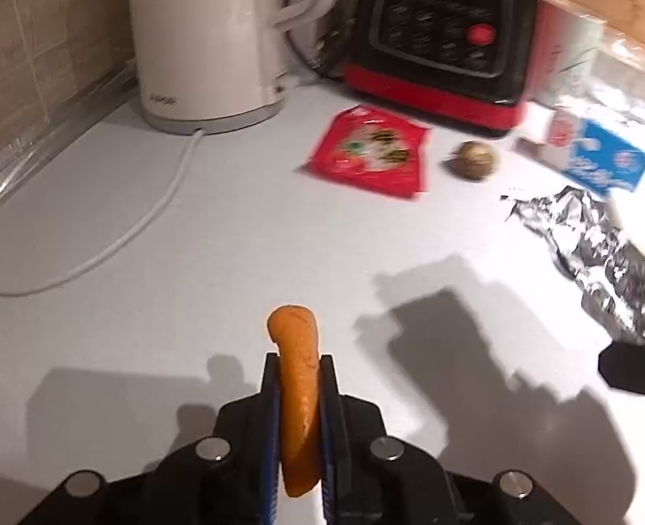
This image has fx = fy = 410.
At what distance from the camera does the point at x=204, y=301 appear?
~22.7 centimeters.
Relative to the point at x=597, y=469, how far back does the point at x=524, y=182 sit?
~16.3 centimeters.
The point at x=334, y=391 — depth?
~9.8 centimeters.
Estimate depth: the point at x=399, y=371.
~20.4 centimeters.
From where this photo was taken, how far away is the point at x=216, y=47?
~29.6 centimeters.
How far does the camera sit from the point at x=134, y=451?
~16.6 centimeters.
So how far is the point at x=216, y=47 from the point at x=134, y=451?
~29.4 centimeters.
